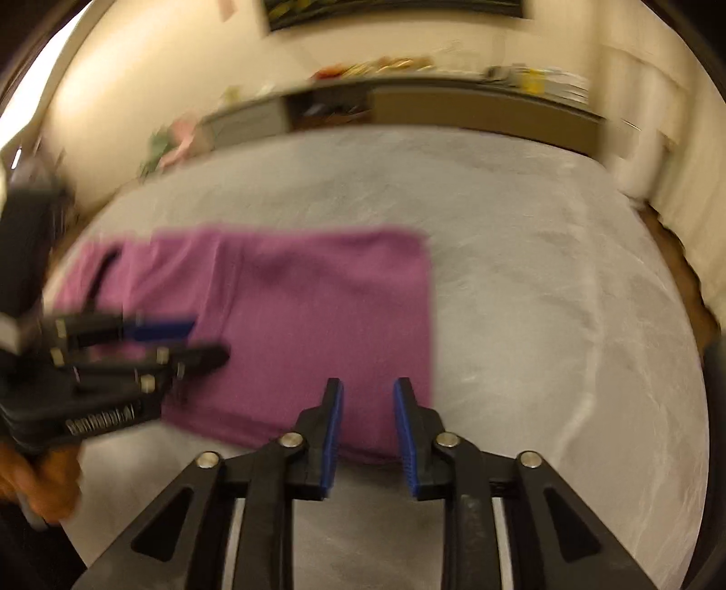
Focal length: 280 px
[request] Which is farther away in this picture, the spot at pixel (x=203, y=144) or the spot at pixel (x=231, y=136)? Reply in plain English.
[reply] The spot at pixel (x=203, y=144) is the farther one.
[request] Would you say the spot at pixel (x=298, y=81) is behind the spot at pixel (x=189, y=134), depth-wise, from the camera's view?
[reply] No
[request] How far is the spot at pixel (x=288, y=133) from where the picture was taken (m)? Round it. Reply in plain English.
[reply] The spot at pixel (x=288, y=133) sits about 1.5 metres away.
[request] Determine whether the spot at pixel (x=182, y=114) is positioned at a distance of less than 4 metres from the camera.
[reply] Yes
[request] Let me check the distance from the spot at pixel (x=298, y=81) to the spot at pixel (x=182, y=114). I need it in m. Round it. Reply in plain English.
[reply] Somewhere around 1.2 metres.
[request] How far from the spot at pixel (x=288, y=133) is the spot at pixel (x=231, y=136) (m)? Round it. Reply in plain English.
[reply] Looks like 0.4 metres.
